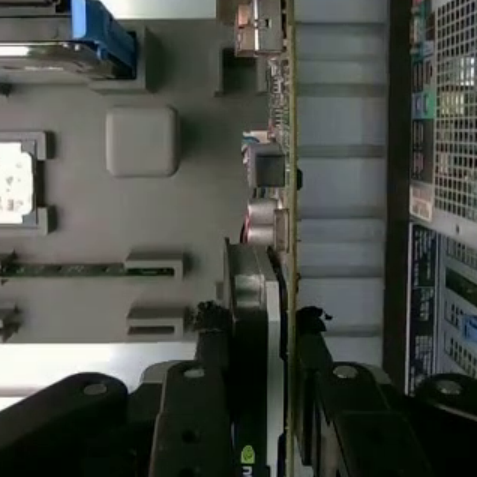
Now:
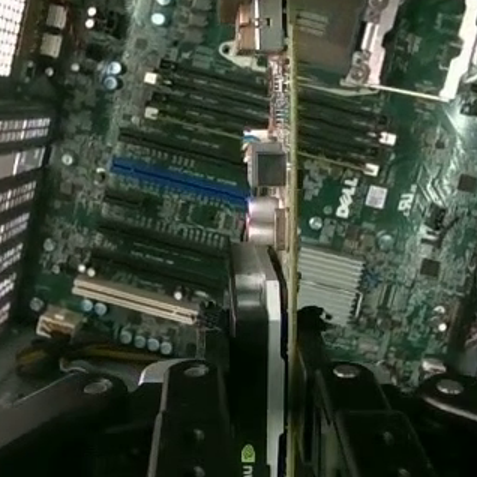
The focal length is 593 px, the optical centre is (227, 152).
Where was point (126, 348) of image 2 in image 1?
out of view
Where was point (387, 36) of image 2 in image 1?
out of view
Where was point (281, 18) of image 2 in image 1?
moved
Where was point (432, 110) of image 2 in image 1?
out of view
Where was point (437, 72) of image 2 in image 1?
out of view
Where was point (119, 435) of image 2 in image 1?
on the gripper
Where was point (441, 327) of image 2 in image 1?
out of view
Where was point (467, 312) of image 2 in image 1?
out of view
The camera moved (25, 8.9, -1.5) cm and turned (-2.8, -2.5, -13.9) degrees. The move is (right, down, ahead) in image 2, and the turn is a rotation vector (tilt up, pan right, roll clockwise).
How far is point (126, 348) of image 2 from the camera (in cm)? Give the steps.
In image 1: out of view, so can't triangulate
Estimated depth: about 38.4 cm
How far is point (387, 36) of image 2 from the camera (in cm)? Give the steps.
In image 1: out of view, so can't triangulate
Estimated depth: about 36.0 cm
